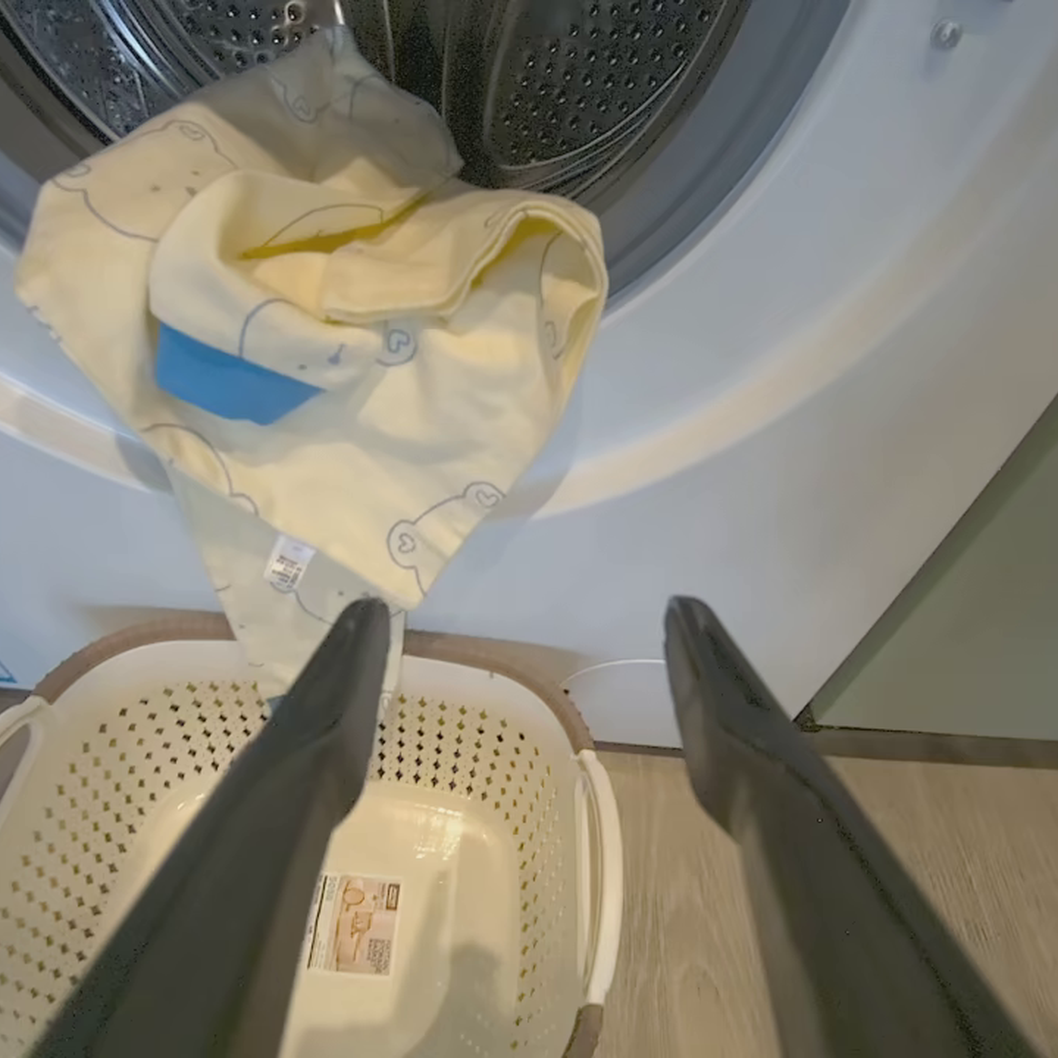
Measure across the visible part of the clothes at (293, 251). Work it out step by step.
True size ~ 21.4 cm
Edge pixels: (190, 98), (477, 525)
Size in the image = sqrt((477 - 190)**2 + (525 - 98)**2) = 514 px
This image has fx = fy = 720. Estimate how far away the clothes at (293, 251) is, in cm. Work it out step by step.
Depth = focal length * true size / size in the image = 720 * 21.4 / 514 = 30.0 cm
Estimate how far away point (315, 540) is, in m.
0.318
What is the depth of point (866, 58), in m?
0.210
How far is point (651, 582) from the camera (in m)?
0.370
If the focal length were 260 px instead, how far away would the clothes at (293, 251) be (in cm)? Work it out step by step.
Depth = focal length * true size / size in the image = 260 * 21.4 / 514 = 10.8 cm
